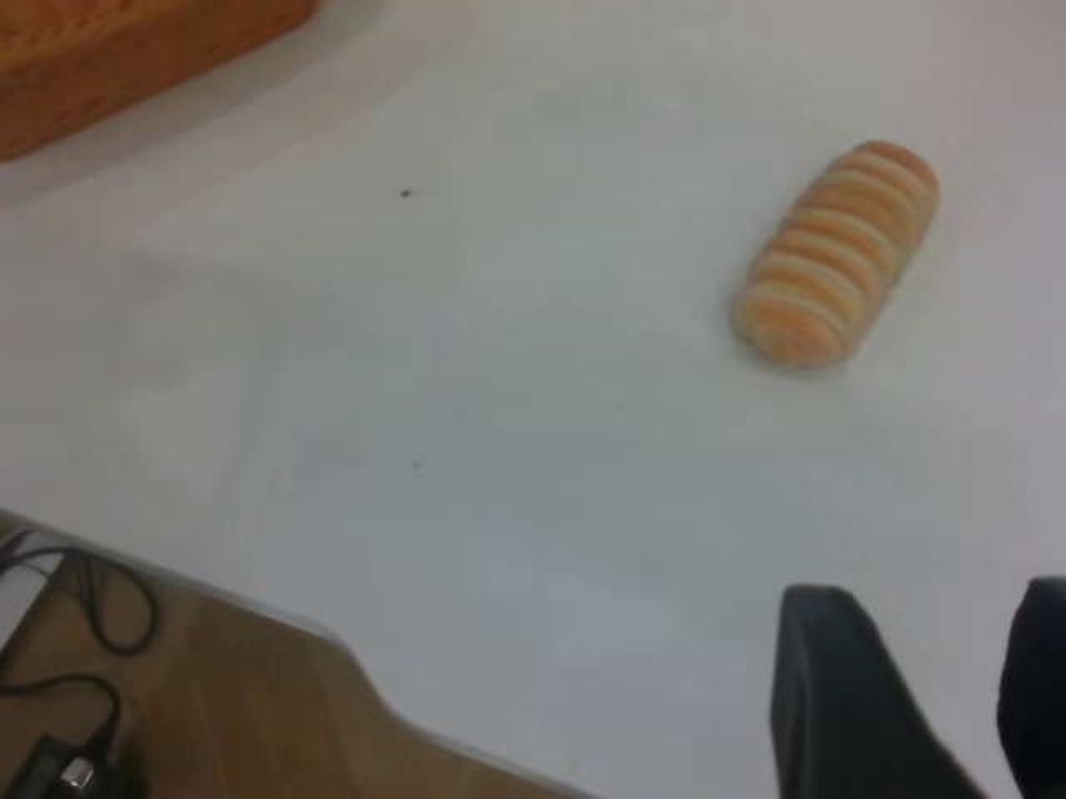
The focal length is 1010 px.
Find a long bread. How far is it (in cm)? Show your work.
Pixel: (836, 255)
Edge pixels: (784, 219), (891, 289)
Size in pixels = √((891 - 784)² + (289 - 219)²) = 128 px
Actual size ≈ 6.3 cm
Depth = focal length · actual size / size in pixels = 1010 · 6.3 / 128 = 49.7 cm
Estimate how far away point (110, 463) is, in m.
0.474
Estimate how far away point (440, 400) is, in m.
0.491
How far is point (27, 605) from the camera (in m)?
1.363
